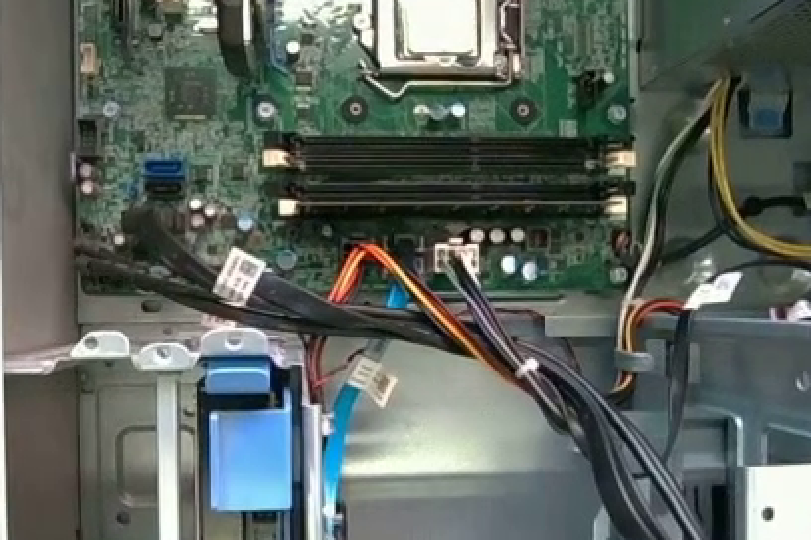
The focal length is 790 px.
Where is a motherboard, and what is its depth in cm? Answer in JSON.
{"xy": [350, 38], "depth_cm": 34.3}
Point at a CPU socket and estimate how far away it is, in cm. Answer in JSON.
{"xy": [440, 28], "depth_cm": 34.3}
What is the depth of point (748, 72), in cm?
33.6
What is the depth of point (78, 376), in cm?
34.9
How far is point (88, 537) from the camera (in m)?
0.348
